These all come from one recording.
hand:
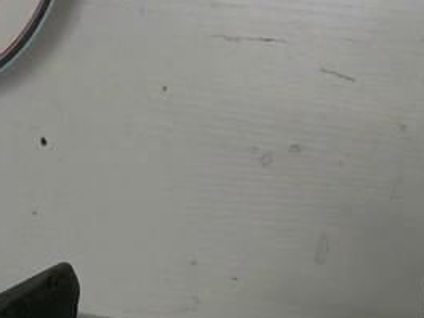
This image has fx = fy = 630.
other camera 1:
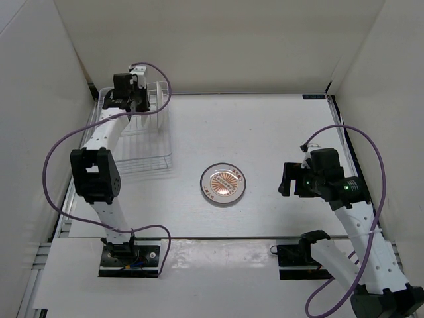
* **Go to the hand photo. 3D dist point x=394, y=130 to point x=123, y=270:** 159 mm
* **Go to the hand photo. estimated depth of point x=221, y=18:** 292 mm
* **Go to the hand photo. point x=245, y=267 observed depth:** 314 mm
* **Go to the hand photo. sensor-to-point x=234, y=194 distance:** 308 mm
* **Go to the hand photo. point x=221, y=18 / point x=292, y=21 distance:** 33 mm
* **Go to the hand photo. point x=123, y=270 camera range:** 336 mm
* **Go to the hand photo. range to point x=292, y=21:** 282 mm
